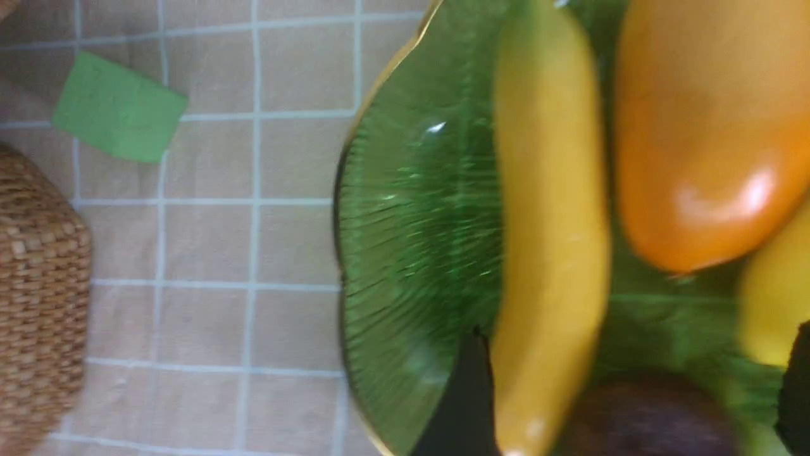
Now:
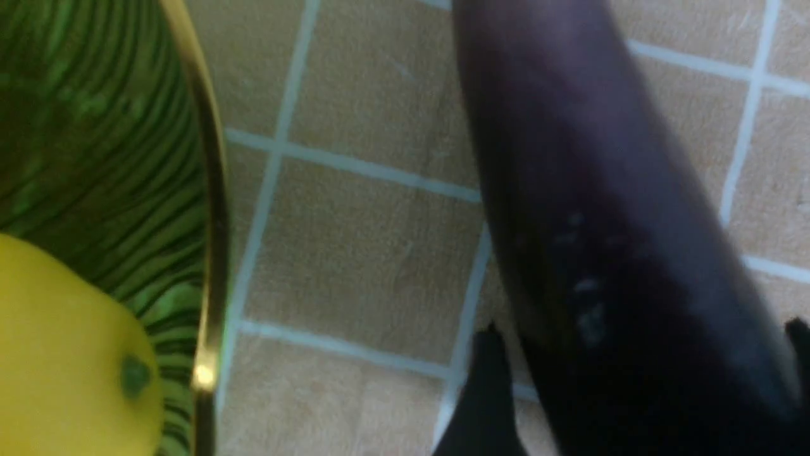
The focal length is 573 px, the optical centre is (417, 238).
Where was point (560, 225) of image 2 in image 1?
out of view
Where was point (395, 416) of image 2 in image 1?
out of view
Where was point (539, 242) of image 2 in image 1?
out of view
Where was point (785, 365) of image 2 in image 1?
on the gripper
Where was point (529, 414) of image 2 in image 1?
out of view
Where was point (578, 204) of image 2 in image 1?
out of view
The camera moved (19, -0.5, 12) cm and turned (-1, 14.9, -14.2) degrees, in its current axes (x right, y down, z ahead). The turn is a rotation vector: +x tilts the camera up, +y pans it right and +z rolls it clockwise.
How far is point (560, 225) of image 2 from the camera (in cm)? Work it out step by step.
In image 1: out of view, so can't triangulate
Depth by eye ≈ 10.7 cm
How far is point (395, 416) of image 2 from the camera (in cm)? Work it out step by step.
In image 1: out of view, so can't triangulate
Depth by eye ≈ 13.2 cm
